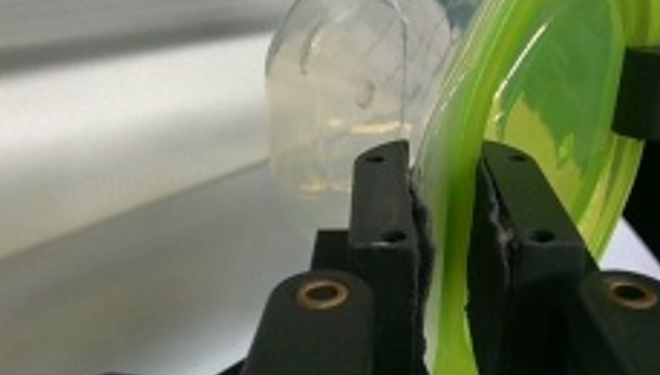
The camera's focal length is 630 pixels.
**What's the z-distance of the spot at pixel (396,289) from the camera?**
7.6 centimetres

**I want to know how far the spot at pixel (122,344) is from the camera.**
28.2 centimetres

**How far away does the spot at pixel (21,180) sit from the point where this was shot?**
28.7 centimetres

**I need to know which of the spot at pixel (139,102) and the spot at pixel (76,197) is farther from the camera.**
the spot at pixel (139,102)

**Of the spot at pixel (315,350) and the spot at pixel (12,249), which lies nearer to the camera?**
the spot at pixel (315,350)

**Next, the distance between the spot at pixel (139,102) and the spot at pixel (76,197).**
6.9 centimetres

